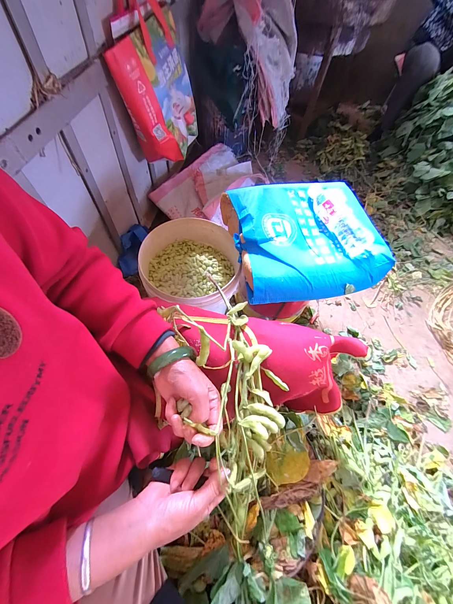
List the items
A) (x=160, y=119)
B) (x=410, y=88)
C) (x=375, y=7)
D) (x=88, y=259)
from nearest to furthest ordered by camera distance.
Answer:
(x=88, y=259), (x=160, y=119), (x=375, y=7), (x=410, y=88)

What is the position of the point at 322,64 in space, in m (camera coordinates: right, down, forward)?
(0.416, -1.036, 1.051)

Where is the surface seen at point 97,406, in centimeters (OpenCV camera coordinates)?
(-15.2, 12.3, 28.5)

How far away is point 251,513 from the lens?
1.207 feet

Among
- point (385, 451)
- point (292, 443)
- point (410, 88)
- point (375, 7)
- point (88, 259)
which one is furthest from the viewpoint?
point (410, 88)

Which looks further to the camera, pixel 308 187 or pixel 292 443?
pixel 308 187

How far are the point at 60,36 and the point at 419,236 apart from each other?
138.0 centimetres

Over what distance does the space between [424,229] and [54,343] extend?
4.767 ft

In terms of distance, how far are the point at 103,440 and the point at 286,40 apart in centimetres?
138.9

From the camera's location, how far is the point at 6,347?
17.3cm

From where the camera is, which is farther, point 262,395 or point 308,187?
point 308,187

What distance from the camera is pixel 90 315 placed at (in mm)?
317

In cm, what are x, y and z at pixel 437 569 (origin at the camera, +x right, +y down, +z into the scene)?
(39.7, 50.3, 45.4)

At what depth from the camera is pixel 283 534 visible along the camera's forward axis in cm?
39.5

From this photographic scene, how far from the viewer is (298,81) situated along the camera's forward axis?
1191 millimetres

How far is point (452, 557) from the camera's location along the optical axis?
1.527 ft

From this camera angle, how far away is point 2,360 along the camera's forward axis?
17.4 cm

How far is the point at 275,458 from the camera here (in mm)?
431

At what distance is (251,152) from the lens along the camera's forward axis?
47.82 inches

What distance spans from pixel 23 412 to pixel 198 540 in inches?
14.03

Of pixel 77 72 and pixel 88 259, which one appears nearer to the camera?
pixel 88 259

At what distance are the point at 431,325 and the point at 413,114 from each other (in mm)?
959

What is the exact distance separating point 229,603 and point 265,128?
1.505 metres
